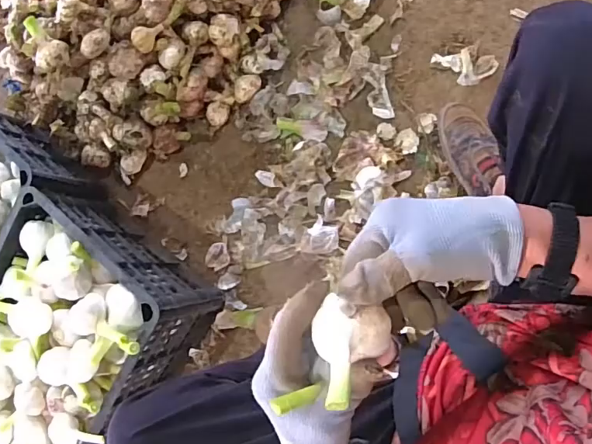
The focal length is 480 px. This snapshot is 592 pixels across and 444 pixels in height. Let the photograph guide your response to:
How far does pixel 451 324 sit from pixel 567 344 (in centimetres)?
16.2

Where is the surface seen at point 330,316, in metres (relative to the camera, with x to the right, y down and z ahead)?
(0.022, 0.060, 0.299)

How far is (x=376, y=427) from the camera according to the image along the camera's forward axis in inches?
16.92

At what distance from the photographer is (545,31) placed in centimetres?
30.0

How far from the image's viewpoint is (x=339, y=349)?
11.30 inches

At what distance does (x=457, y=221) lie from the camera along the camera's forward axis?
0.277 meters

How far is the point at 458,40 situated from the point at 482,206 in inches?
21.97

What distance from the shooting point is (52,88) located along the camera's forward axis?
2.538 feet

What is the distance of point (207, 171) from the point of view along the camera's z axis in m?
0.795

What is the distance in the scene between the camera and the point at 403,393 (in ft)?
1.430

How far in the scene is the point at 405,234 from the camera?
0.950ft

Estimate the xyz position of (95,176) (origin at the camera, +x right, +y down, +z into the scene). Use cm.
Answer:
(-37.5, -8.3, 83.4)

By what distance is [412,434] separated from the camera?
15.51 inches

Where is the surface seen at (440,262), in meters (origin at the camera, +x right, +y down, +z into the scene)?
(0.086, 0.024, 0.275)

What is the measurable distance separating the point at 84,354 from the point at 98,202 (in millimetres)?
321
